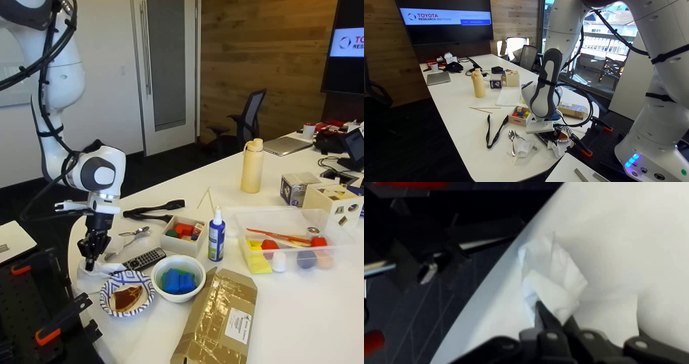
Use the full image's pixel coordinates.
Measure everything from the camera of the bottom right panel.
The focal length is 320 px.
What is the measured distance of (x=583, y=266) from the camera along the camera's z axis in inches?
8.74

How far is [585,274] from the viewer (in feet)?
0.731

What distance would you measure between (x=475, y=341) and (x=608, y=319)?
118 mm

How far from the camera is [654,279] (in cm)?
20.8

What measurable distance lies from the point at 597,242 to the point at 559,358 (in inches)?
4.87

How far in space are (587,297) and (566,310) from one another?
7.2 cm

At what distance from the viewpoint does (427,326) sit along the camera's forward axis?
1.351 metres

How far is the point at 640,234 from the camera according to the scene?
0.672 ft

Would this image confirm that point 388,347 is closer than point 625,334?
No

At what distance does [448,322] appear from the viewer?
1299 mm

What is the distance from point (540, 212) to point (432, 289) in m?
1.147

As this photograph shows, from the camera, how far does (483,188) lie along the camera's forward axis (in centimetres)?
104.1

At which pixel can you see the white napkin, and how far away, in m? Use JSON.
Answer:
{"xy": [553, 275], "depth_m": 0.167}

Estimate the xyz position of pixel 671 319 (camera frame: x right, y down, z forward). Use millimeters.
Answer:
(90, 29, 209)

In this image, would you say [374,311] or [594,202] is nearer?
[594,202]

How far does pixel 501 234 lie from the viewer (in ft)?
0.804

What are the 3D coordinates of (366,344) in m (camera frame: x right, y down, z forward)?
(-0.180, 0.082, 0.341)
